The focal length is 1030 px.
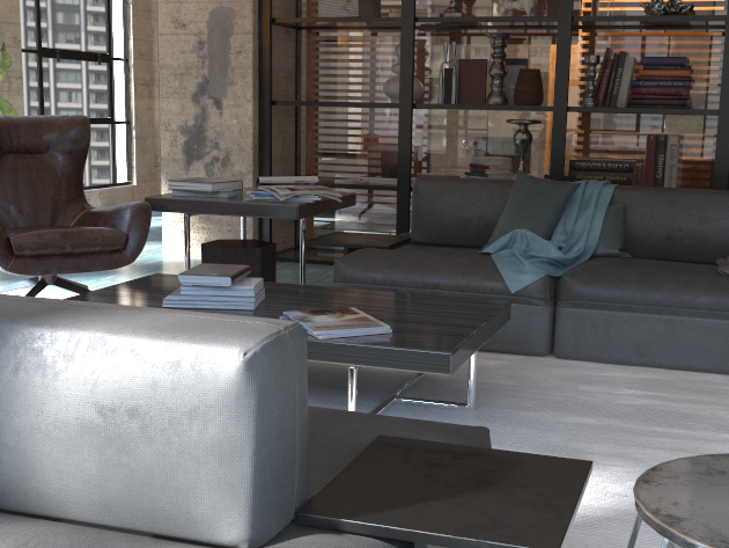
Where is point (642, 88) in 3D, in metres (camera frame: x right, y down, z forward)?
(1.68, -1.11, 6.19)

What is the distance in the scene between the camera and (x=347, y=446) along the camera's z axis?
196 centimetres

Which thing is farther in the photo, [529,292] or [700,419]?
[529,292]

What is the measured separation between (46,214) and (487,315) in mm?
2677

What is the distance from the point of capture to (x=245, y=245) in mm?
4988

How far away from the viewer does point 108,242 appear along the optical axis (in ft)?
15.5

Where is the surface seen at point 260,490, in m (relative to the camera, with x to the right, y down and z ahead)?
(-0.15, 0.32, 1.50)

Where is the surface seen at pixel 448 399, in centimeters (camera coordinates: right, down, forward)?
(30, 44, 360)

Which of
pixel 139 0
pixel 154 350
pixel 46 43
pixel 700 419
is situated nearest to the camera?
pixel 154 350

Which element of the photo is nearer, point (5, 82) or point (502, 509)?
point (502, 509)

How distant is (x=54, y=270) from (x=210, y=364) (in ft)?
11.0

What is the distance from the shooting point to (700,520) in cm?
136

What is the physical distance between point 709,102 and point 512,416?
12.1 ft

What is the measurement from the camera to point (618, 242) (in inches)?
177

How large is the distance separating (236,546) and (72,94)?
8.89 meters

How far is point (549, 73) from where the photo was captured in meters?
6.63

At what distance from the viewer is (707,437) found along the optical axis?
10.6ft

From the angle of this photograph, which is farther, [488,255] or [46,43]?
[46,43]

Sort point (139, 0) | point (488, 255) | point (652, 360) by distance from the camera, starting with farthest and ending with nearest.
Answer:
point (139, 0)
point (488, 255)
point (652, 360)

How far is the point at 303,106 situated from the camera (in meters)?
7.21

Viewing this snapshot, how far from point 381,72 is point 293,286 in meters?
3.31

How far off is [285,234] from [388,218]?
73 cm

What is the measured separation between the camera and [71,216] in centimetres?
528
